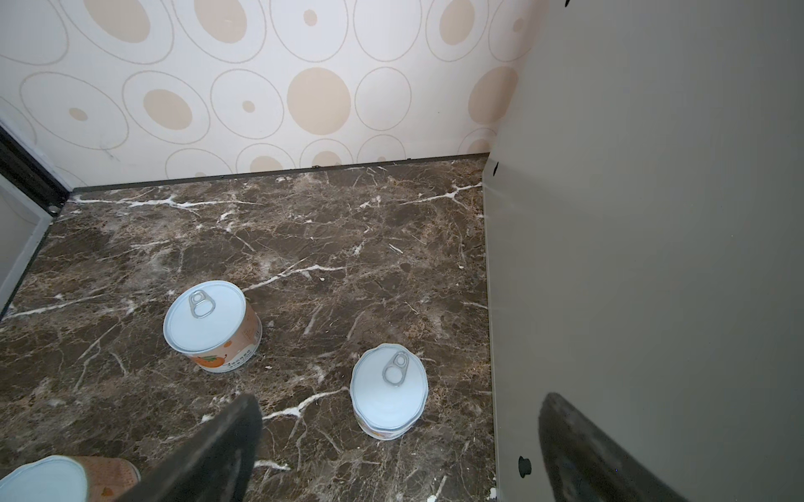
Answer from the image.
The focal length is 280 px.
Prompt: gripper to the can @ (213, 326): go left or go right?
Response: Left.

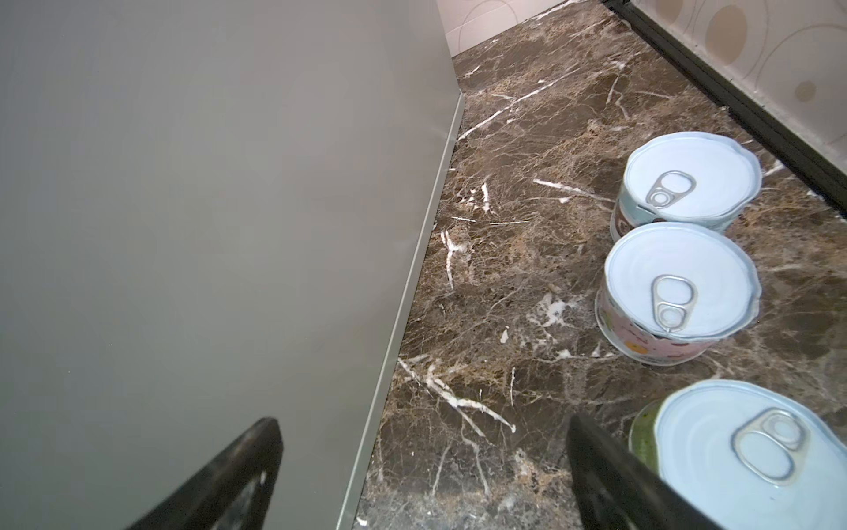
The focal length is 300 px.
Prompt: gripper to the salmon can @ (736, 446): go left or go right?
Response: Right.

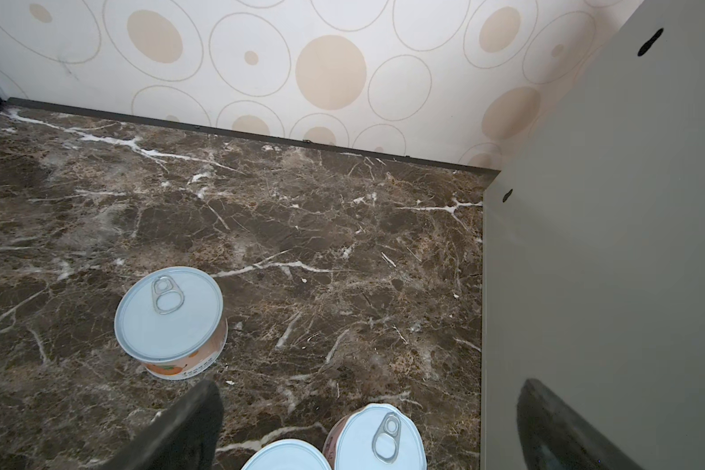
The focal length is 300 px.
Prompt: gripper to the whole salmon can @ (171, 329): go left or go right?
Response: Left.

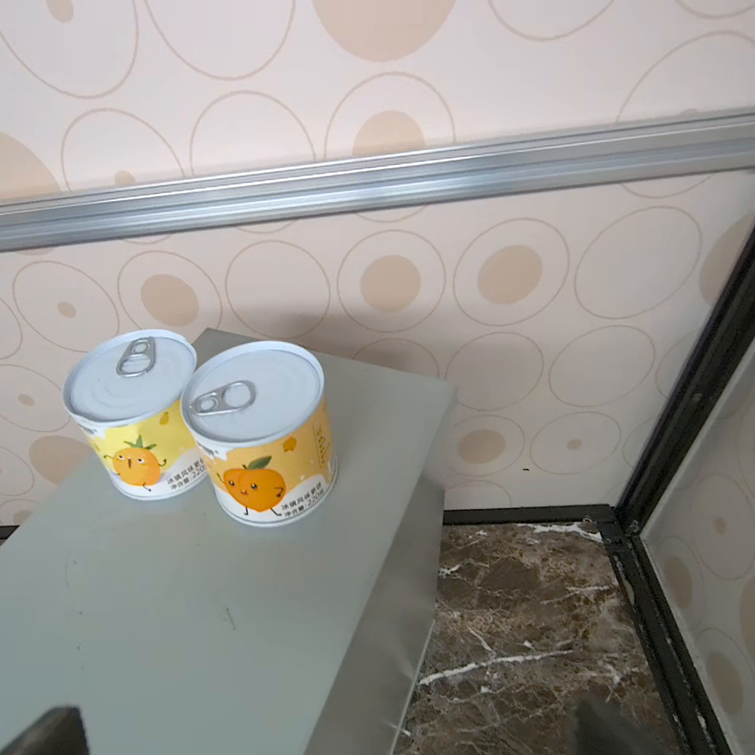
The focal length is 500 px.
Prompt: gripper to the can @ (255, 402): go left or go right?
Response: Left.

